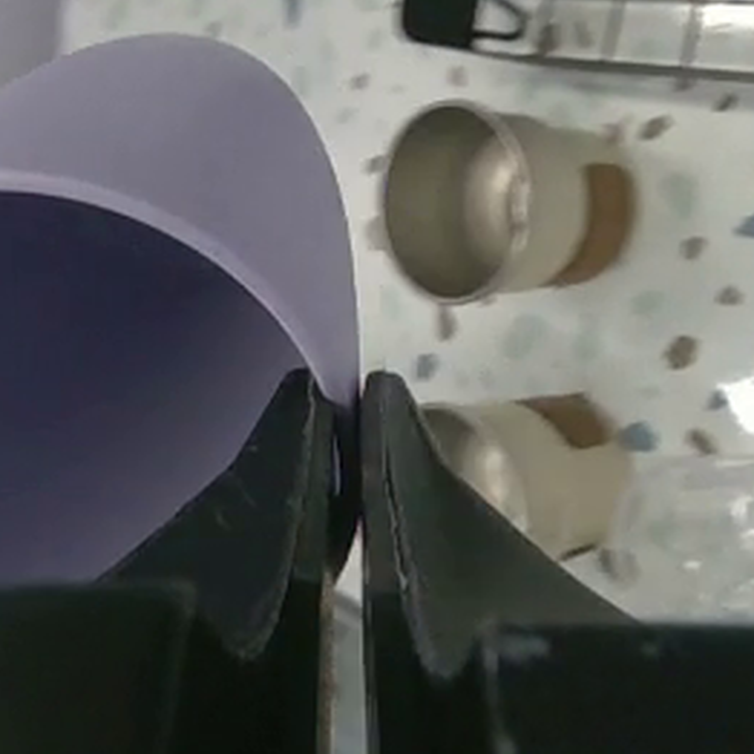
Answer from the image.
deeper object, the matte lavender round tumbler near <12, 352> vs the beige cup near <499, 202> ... The beige cup.
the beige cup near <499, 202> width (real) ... 6 cm.
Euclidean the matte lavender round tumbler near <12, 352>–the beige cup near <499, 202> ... 32 cm.
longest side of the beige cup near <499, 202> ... 10 cm.
